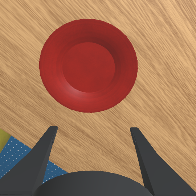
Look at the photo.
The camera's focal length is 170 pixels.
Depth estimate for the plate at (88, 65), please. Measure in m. 0.276 m
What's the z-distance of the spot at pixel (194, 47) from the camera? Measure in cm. 26.8 cm
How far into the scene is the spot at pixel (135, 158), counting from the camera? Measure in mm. 387 mm
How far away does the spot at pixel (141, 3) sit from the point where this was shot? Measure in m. 0.238 m
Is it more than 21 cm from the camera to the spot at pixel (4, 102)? yes
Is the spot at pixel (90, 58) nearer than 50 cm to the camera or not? yes
